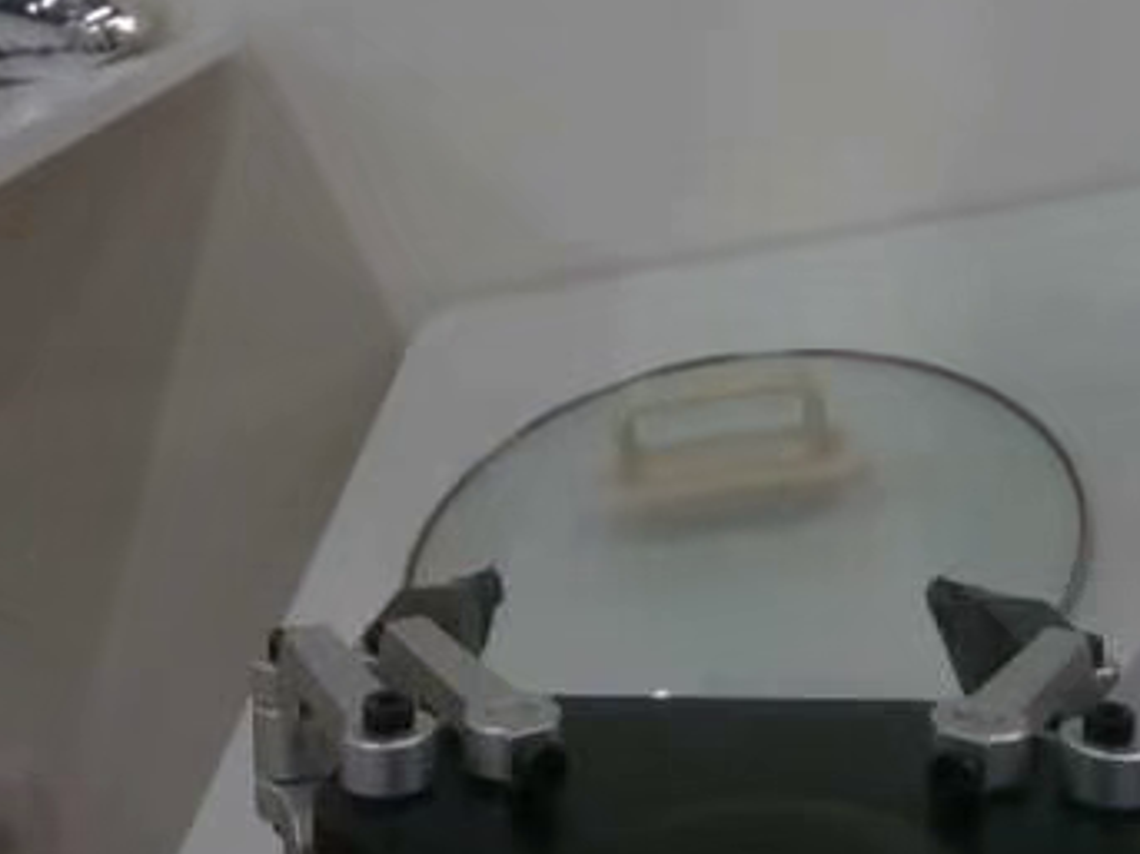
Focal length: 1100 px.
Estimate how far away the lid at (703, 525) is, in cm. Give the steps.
Real size ≈ 28.2 cm
Opposite edges: (430, 525), (1085, 525)
Size in pixels = 1085 - 430 = 655 px
Depth = focal length × real size / size in pixels = 1100 × 28.2 / 655 = 47.4 cm
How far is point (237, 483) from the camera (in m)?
0.798
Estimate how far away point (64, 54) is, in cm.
58.5
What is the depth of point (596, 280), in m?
0.727
